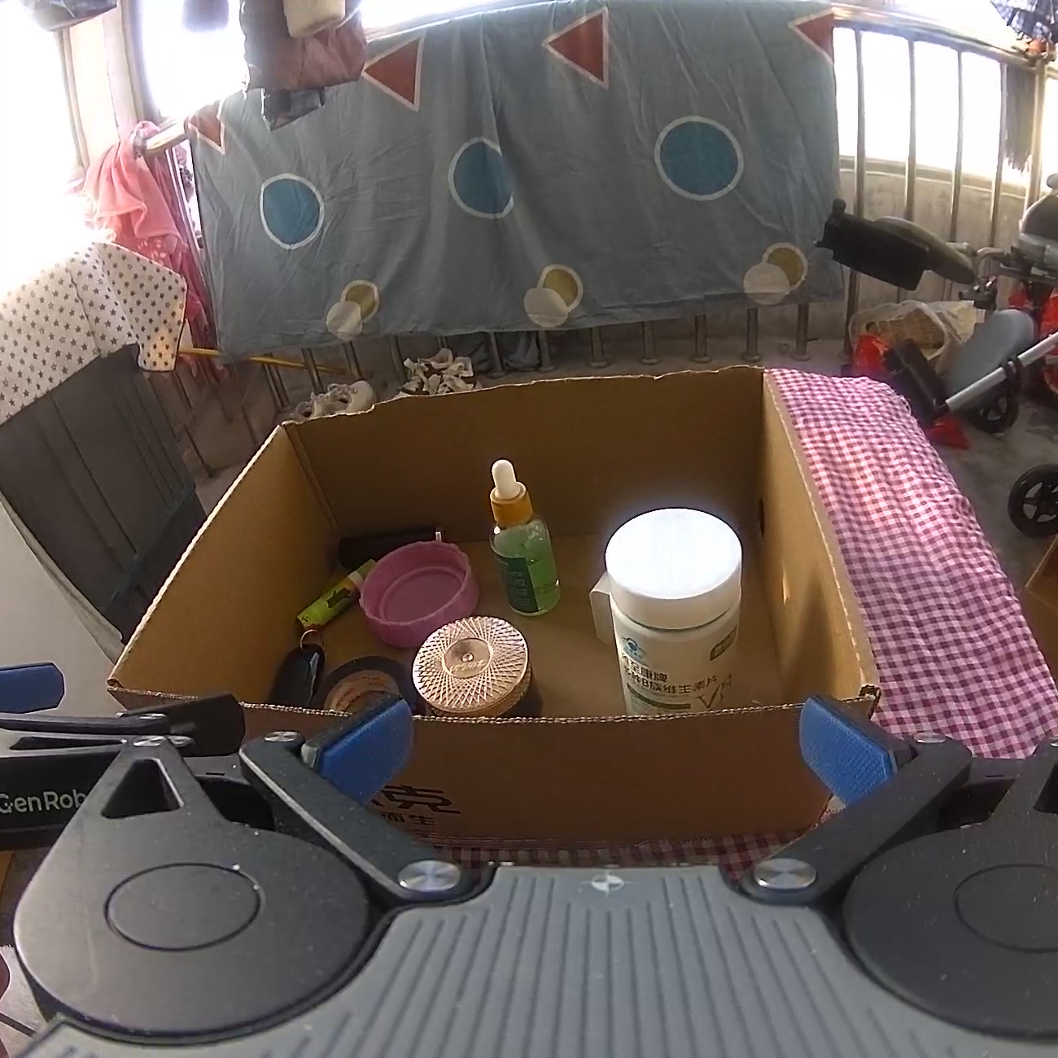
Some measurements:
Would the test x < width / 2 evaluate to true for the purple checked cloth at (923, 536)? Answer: no
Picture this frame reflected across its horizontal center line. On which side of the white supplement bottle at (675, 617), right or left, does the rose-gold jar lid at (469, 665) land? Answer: left
